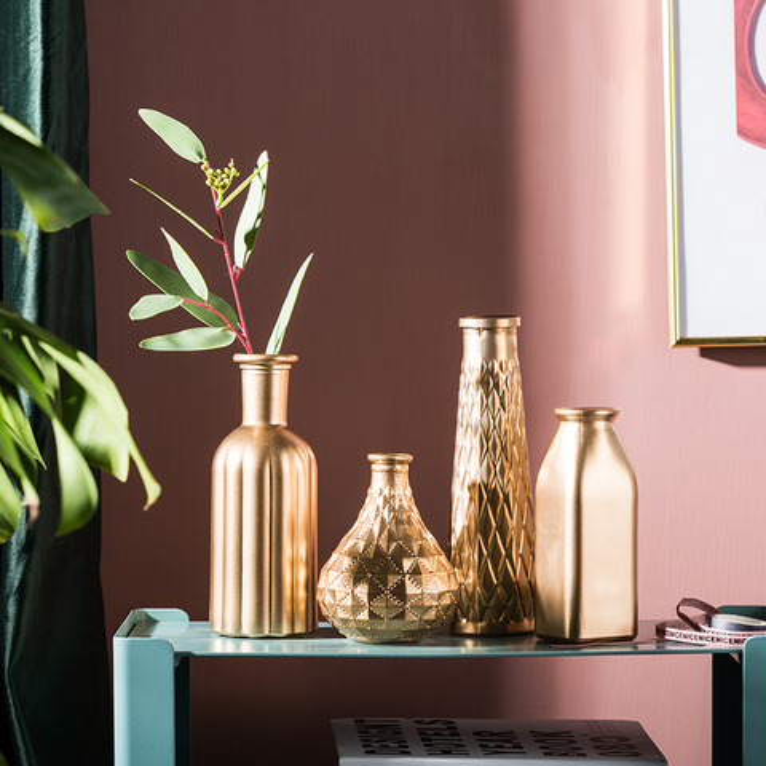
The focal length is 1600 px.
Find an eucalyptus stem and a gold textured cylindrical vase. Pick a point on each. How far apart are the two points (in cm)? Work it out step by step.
Eucalyptus stem: pixel (232, 275), depth ≈ 108.1 cm
Gold textured cylindrical vase: pixel (492, 485), depth ≈ 107.0 cm
Gap across the image ≈ 22.5 cm
Depth gap = 108.1 - 107.0 = 1.1 cm
Straight-line distance = √(gap across the image² + depth gap²) = √(22.5² + 1.1²) = 22.5 cm
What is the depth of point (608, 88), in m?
1.24
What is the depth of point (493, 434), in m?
1.07
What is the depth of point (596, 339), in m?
1.24
